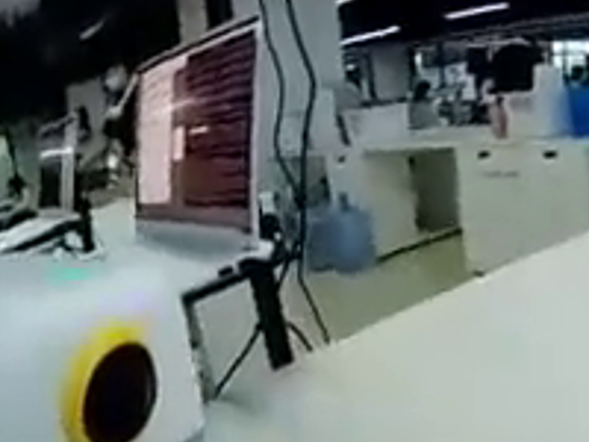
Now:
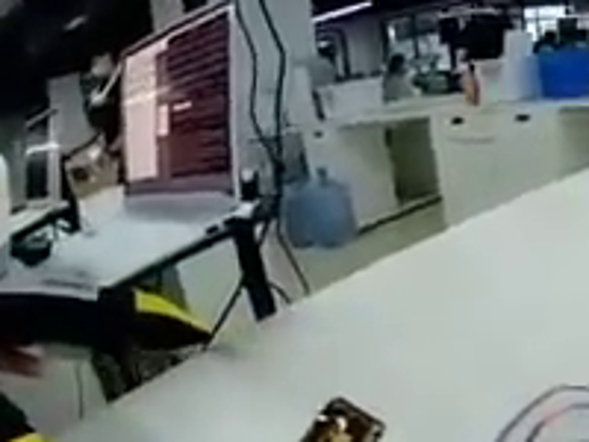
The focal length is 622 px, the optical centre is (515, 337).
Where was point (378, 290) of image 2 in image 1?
[403, 346]
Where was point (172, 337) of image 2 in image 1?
moved
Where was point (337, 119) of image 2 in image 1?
[361, 144]
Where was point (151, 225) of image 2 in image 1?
[164, 258]
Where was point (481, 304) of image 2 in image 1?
[516, 373]
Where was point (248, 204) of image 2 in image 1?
[267, 243]
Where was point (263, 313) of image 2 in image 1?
[279, 362]
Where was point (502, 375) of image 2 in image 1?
out of view
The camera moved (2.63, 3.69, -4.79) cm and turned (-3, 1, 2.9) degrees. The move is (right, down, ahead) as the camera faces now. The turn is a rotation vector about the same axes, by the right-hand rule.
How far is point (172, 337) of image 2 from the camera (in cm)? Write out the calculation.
Same point in image 1: it moved, so can't triangulate
Estimated depth ≈ 27.2 cm
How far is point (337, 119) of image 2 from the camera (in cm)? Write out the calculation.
Same point in image 1: (361, 144)
Lens distortion: too large to triangulate
Estimated depth ≈ 351.9 cm
